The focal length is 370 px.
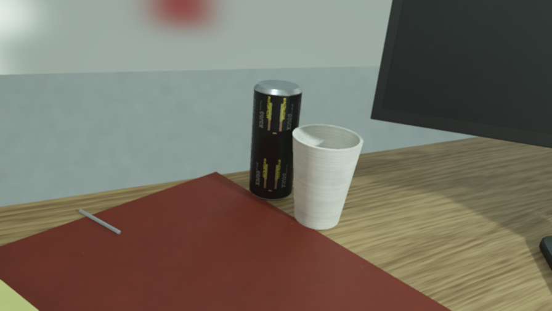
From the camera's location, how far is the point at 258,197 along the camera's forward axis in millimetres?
439

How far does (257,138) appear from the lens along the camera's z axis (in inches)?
16.25

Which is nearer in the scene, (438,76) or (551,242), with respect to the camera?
(438,76)

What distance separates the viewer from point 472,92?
0.29 meters

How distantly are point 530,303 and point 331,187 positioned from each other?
0.20m

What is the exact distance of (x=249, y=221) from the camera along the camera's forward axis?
1.316 ft

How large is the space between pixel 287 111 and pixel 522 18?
0.703 ft

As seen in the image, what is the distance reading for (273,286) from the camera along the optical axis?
31.7 cm

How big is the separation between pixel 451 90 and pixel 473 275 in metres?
0.18

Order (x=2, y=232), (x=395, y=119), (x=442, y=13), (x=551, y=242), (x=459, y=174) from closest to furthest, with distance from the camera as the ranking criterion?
(x=442, y=13)
(x=395, y=119)
(x=2, y=232)
(x=551, y=242)
(x=459, y=174)

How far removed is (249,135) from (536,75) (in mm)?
2583

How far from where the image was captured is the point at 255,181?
17.10 inches

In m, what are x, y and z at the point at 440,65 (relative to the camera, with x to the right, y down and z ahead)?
(0.130, -0.071, 0.295)

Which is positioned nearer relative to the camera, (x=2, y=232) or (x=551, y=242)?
(x=2, y=232)

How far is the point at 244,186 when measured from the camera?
18.49 inches

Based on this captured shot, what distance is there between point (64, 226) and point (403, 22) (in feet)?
1.19

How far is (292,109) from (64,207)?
26.7cm

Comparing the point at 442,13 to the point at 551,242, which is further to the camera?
the point at 551,242

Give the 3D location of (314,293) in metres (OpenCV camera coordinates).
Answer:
(0.032, 0.116, 0.313)

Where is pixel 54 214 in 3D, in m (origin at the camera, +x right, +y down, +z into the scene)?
(-0.230, 0.061, 0.388)

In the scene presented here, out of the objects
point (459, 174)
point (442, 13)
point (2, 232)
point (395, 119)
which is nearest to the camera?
point (442, 13)

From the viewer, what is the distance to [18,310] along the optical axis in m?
0.24

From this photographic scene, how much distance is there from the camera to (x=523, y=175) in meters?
0.56
